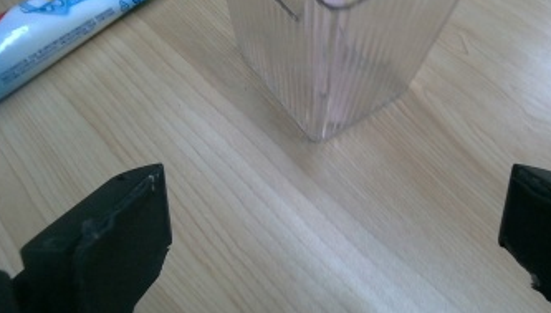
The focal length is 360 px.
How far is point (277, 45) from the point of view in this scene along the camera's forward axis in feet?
0.61

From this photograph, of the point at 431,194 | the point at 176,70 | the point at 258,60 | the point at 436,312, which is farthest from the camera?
the point at 176,70

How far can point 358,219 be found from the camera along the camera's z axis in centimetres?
19.6

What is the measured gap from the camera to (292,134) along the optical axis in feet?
0.73

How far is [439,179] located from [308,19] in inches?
4.95

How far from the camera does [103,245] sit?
64mm

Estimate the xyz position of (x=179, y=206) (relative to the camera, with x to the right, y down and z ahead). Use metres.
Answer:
(-0.053, 0.028, 0.204)

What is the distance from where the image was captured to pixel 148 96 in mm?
241

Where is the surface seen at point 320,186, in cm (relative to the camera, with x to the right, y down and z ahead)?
(2.6, 1.7, 20.6)

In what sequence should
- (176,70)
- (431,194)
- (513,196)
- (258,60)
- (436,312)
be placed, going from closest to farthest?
(513,196)
(436,312)
(431,194)
(258,60)
(176,70)

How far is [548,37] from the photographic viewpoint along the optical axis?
254 millimetres

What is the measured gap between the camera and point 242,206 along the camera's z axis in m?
0.20

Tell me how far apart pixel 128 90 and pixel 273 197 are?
12.4 centimetres

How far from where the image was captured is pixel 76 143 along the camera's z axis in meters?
0.23

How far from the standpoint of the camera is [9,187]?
0.21 metres

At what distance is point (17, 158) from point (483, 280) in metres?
0.27

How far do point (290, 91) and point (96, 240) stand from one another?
15.7cm

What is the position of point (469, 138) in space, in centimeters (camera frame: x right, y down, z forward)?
(12.2, -1.1, 21.7)

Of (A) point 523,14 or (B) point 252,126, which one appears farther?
(A) point 523,14

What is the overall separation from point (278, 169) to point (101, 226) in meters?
0.15

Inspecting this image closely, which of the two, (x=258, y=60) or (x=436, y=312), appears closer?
(x=436, y=312)

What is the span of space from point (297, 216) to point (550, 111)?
0.18 m
